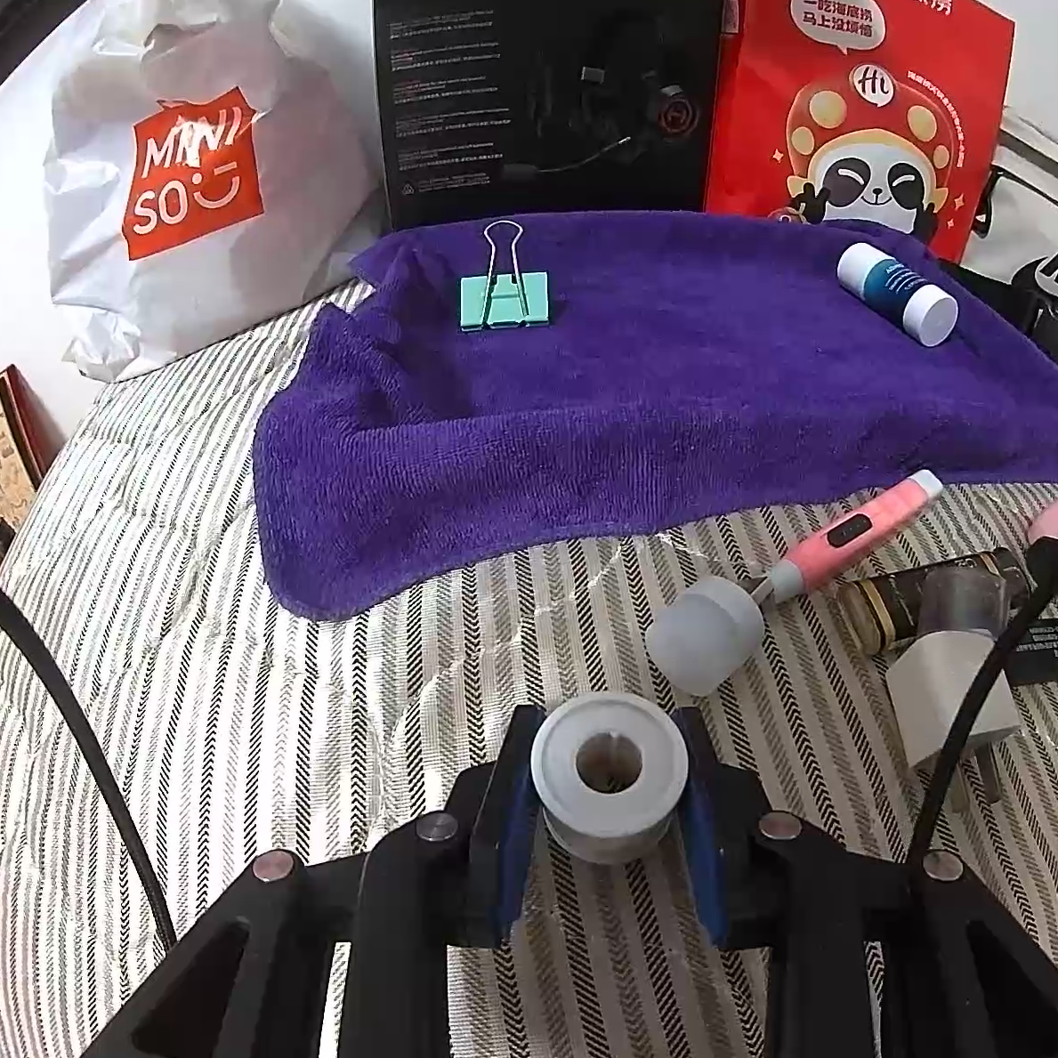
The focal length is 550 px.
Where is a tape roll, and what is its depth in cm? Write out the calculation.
Position in the image: (606, 759)
Endpoints: (533, 778), (686, 778)
Size in pixels = 686 - 533 = 153 px
Real size ≈ 2.7 cm
Distance = focal length * real size / size in pixels = 550 * 2.7 / 153 = 9.7 cm
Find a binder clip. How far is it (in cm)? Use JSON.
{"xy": [492, 301], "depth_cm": 22.4}
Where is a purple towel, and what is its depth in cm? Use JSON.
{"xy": [705, 369], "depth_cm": 21.4}
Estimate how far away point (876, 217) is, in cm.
29.3
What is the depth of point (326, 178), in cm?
21.8
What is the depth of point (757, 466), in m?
0.156
